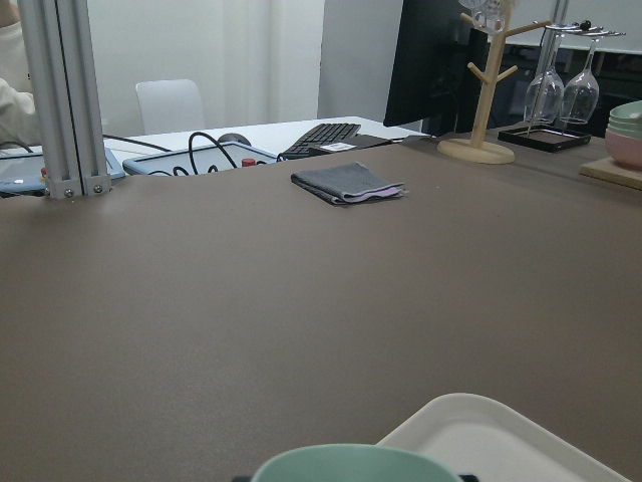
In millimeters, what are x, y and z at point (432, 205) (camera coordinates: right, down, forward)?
(150, -52, 630)

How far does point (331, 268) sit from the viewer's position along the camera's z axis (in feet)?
1.46

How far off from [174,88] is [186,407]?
6.957ft

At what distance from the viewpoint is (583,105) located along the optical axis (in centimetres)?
104.7

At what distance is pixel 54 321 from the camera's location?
0.34 m

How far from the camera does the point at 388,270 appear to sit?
1.476ft

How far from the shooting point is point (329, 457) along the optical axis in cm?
18.6

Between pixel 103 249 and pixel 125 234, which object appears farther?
pixel 125 234

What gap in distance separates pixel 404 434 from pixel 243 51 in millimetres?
2604

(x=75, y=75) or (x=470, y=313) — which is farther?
(x=75, y=75)

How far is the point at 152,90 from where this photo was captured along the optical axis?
2.09 metres

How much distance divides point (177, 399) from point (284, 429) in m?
0.07

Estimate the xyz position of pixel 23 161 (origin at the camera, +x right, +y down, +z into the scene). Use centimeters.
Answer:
(-60.7, -16.8, 94.7)

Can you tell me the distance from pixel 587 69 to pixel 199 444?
1147 mm

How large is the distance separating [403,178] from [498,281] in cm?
32.3

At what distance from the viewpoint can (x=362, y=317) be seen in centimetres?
37.3

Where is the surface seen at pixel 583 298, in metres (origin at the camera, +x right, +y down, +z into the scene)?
(0.240, 0.050, 0.427)

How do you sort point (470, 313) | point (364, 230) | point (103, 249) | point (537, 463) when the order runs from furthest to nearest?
point (364, 230) > point (103, 249) > point (470, 313) > point (537, 463)

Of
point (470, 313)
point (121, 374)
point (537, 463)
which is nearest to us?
point (537, 463)

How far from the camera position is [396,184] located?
669 millimetres

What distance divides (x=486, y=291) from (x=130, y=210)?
39.8 centimetres

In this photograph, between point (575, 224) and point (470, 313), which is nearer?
point (470, 313)

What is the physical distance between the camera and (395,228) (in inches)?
21.57
